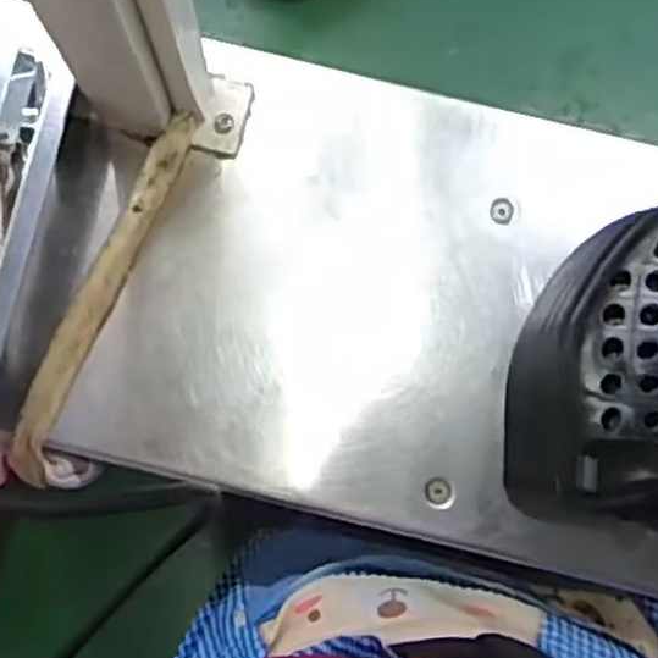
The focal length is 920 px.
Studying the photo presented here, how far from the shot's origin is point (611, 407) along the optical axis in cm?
39.7

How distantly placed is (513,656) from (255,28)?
37.0 centimetres

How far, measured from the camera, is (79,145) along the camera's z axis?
508mm

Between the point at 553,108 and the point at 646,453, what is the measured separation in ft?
0.79

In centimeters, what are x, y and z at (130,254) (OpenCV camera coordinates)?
(-10.6, -3.9, 48.9)

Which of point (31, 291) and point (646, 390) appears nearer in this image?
point (646, 390)

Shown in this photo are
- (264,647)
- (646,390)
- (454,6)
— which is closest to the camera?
(646,390)

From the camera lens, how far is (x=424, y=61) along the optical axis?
544mm

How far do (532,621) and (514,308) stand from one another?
16.9cm

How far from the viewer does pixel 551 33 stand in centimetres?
54.0

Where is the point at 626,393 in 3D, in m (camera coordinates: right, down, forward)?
(0.128, 0.028, 0.398)

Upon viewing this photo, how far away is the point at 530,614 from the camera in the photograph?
0.49 meters

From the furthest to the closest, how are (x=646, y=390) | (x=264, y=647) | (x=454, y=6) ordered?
(x=454, y=6) > (x=264, y=647) > (x=646, y=390)

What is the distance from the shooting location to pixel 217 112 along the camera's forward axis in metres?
0.50

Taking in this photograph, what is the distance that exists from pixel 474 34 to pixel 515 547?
293mm

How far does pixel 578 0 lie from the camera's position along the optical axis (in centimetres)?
54.0

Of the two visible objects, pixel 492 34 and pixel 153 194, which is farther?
pixel 492 34

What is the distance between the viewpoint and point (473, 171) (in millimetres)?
512

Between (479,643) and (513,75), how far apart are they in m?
0.32

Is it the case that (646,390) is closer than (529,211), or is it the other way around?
(646,390)

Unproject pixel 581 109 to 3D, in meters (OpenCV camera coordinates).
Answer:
(0.148, -0.128, 0.542)

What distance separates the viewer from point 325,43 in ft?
1.79

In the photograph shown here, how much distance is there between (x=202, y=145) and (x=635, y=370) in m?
0.25
